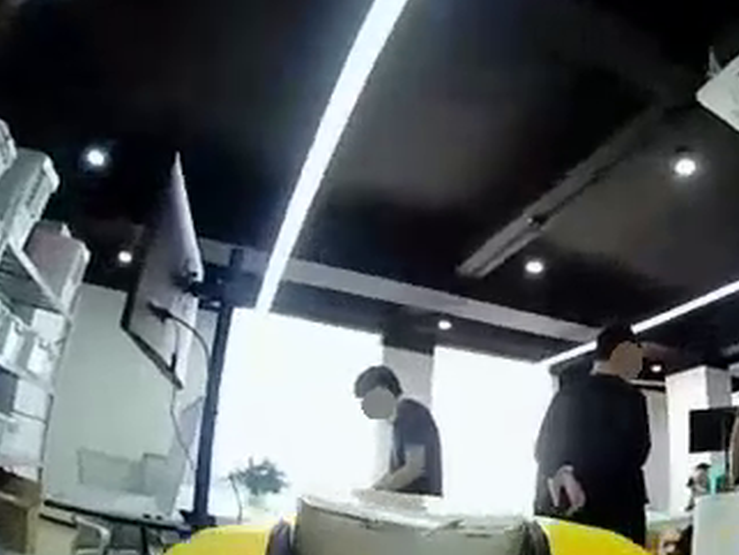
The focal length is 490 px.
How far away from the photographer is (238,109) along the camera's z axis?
2.698 metres

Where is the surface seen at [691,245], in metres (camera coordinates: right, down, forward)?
(2.501, -0.291, 3.193)

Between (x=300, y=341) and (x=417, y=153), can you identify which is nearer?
(x=417, y=153)

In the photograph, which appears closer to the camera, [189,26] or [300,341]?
[189,26]

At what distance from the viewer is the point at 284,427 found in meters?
4.329

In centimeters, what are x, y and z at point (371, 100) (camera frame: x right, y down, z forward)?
(0.4, -98.4, 257.4)

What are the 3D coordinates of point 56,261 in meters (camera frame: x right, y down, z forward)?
(-2.183, -0.144, 2.880)

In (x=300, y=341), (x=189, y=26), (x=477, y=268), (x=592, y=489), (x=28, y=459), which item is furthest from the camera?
(x=300, y=341)

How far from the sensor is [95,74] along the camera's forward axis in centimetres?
245.7

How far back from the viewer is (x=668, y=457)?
471.1 cm

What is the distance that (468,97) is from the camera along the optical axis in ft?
8.061

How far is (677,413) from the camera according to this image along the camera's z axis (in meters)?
4.792

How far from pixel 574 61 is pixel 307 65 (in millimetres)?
1363

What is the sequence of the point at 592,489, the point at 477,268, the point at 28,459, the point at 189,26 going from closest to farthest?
the point at 592,489, the point at 189,26, the point at 28,459, the point at 477,268

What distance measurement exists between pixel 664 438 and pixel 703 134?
4.183 metres

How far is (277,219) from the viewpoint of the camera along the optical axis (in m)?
3.673

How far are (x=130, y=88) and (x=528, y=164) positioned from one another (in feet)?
8.234

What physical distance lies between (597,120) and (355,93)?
137.8 cm

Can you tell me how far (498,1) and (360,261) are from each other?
2660mm

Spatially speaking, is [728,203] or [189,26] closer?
[189,26]

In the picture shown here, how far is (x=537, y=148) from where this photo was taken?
269.9cm

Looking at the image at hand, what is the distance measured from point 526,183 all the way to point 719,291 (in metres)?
2.187

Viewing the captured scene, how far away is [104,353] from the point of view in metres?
3.862
